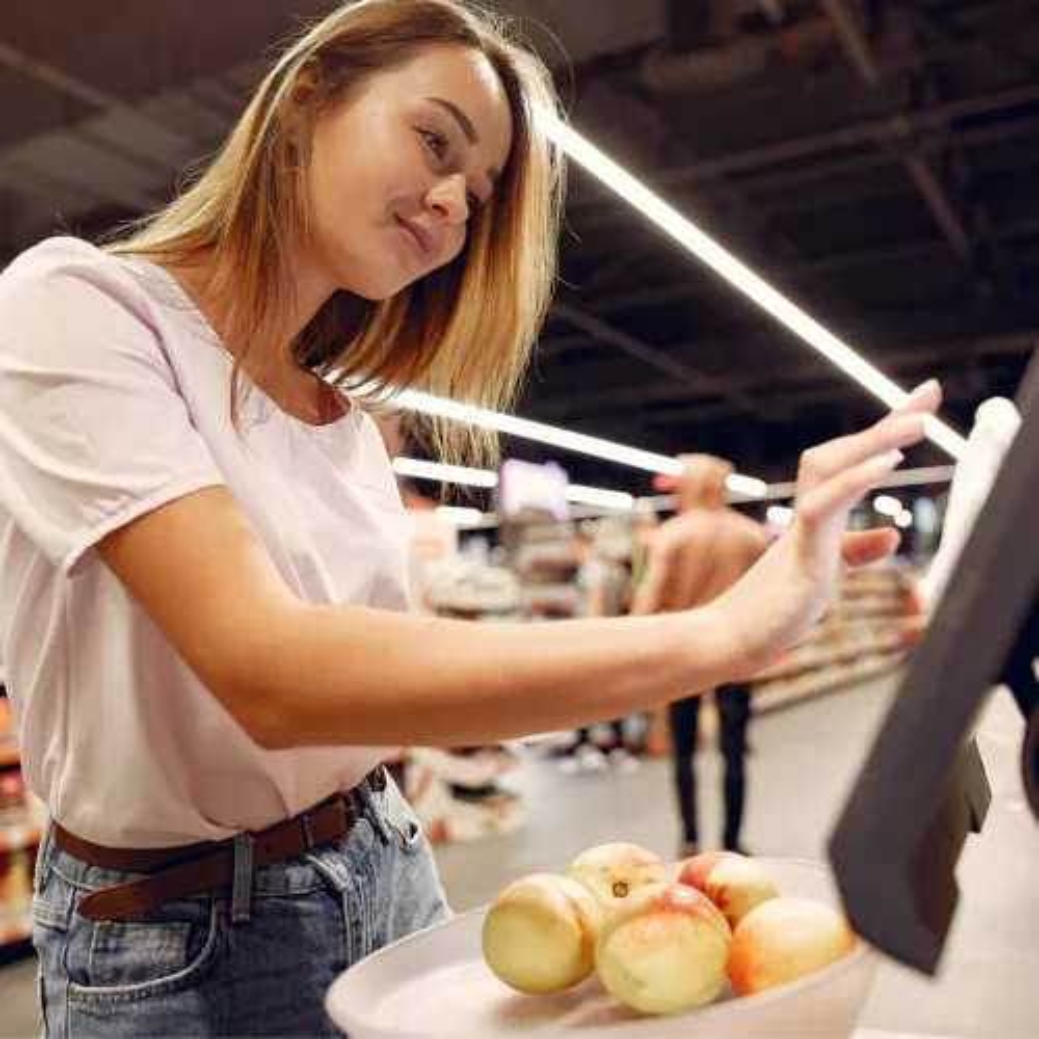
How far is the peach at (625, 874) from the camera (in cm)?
94.8
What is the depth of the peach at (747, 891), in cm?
88.6
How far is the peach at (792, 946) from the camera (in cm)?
76.3
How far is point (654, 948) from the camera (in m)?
0.760
